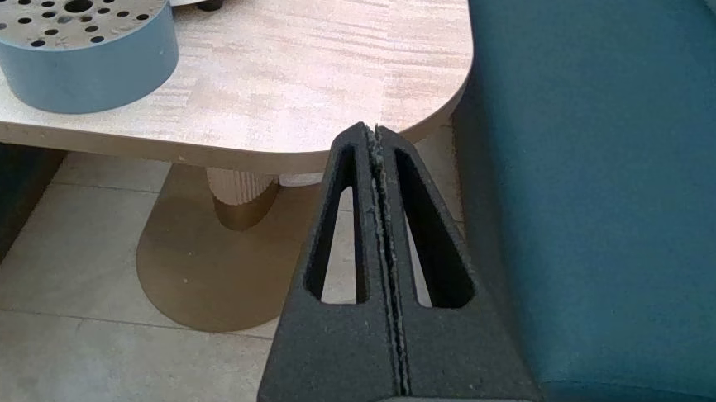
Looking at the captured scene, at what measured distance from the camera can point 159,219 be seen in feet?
3.780

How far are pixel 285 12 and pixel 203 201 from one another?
0.777 meters

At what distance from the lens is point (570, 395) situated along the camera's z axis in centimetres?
60.7

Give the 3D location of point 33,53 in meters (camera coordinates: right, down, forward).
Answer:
(-0.211, -0.096, 0.324)

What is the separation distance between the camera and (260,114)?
15.70 inches

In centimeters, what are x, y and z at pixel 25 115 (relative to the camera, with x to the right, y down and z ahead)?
(-24.6, -6.2, 37.0)

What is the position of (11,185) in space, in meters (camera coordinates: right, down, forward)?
(-0.701, -0.031, 1.022)

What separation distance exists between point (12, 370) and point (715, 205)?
1156mm

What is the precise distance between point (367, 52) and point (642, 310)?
44.4 centimetres

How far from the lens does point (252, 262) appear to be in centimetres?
110.3

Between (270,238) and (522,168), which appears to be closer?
(522,168)

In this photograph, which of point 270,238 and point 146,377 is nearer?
point 146,377

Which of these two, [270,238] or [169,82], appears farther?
[270,238]

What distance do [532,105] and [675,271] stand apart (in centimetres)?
31.5

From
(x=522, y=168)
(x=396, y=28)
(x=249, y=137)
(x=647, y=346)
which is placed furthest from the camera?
(x=522, y=168)

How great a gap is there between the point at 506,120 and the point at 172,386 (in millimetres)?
733

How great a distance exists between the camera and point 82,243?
1.100 metres

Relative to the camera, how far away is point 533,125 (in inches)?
32.19

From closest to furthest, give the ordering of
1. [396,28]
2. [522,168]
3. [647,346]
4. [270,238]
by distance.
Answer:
[396,28] < [647,346] < [522,168] < [270,238]

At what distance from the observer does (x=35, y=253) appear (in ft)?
3.528

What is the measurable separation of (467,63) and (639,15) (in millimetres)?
766

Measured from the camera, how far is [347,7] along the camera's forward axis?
495 mm

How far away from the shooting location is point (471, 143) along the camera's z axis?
94.7cm
